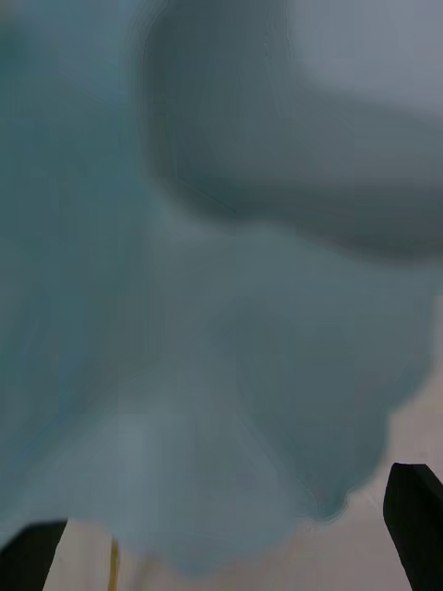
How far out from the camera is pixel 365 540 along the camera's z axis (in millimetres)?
139

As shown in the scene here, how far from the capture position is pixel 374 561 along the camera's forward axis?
0.454 feet

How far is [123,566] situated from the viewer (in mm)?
147

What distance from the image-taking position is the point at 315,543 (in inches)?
5.65
